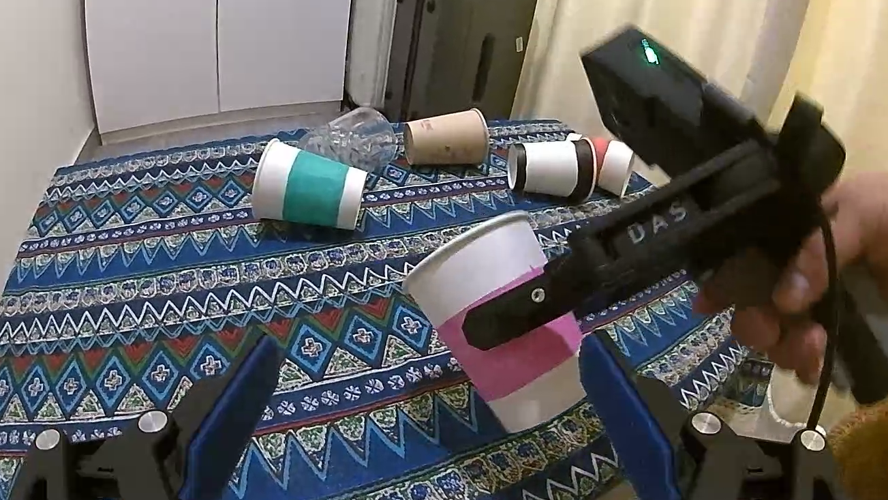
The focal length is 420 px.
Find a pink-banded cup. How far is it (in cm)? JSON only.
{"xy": [521, 367], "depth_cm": 18.3}
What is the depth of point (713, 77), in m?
0.786
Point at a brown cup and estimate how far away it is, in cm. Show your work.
Position in the image: (448, 136)
Edges: (447, 114), (447, 166)
Size in the image = 166 - 114 = 52 px
Real size ≈ 6.2 cm
Distance = focal length * real size / size in the image = 420 * 6.2 / 52 = 50.1 cm
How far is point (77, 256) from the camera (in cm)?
28.2
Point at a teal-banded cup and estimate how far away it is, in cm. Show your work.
Position in the image: (311, 194)
Edges: (303, 225), (313, 154)
Size in the image = sqrt((313 - 303)^2 + (225 - 154)^2) = 72 px
Real size ≈ 6.2 cm
Distance = focal length * real size / size in the image = 420 * 6.2 / 72 = 36.2 cm
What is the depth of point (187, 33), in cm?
118.3
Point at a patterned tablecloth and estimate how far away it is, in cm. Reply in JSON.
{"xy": [158, 286], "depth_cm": 28.3}
